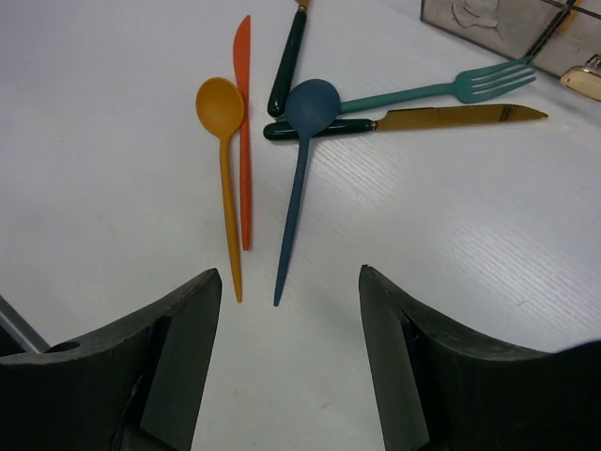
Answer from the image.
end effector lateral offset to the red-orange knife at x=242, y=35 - left: 0.04 m
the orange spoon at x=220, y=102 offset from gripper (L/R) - left: 0.06 m
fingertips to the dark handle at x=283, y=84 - 0.18 m
